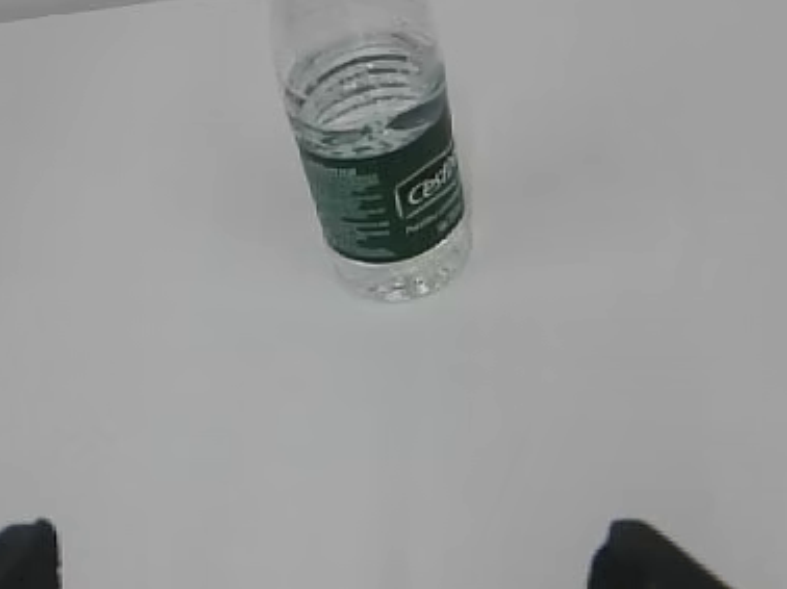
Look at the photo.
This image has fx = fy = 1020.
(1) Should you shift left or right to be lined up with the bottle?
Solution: right
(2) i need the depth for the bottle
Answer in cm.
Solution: 34.5 centimeters
